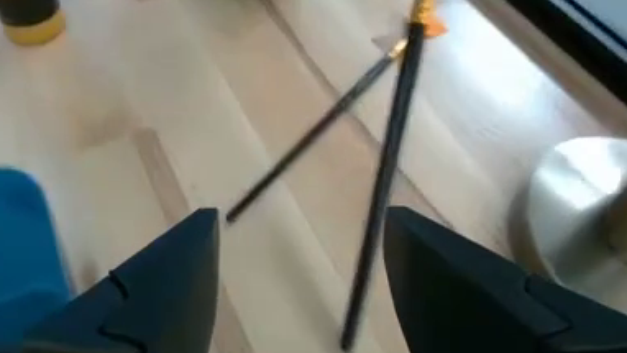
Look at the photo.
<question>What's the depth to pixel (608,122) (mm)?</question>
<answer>285 mm</answer>
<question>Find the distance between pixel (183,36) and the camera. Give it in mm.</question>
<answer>292 mm</answer>
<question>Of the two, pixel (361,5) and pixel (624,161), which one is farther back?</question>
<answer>Pixel (361,5)</answer>
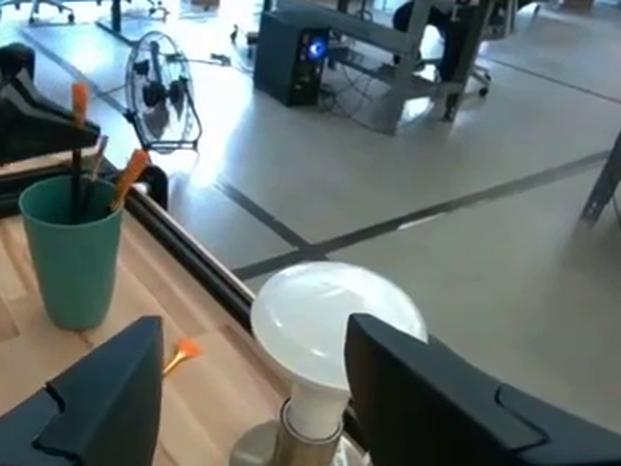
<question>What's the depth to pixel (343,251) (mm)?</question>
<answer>2311 mm</answer>
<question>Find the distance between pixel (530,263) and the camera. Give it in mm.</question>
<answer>2474 mm</answer>
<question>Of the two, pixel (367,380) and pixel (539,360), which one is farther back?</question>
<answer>Pixel (539,360)</answer>
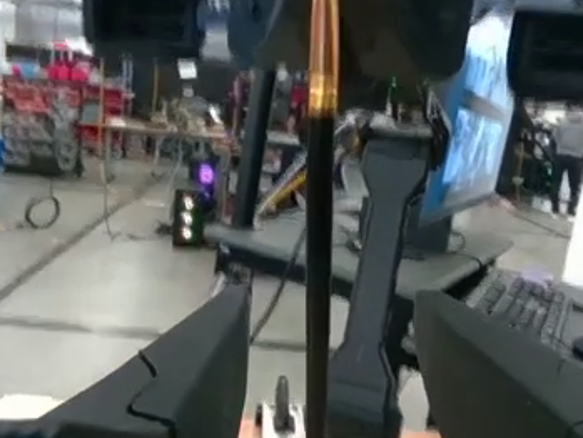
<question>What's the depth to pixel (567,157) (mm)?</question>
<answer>5226 mm</answer>
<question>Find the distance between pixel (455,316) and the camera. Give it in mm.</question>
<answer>91 mm</answer>
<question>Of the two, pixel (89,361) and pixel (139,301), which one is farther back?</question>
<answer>Pixel (139,301)</answer>
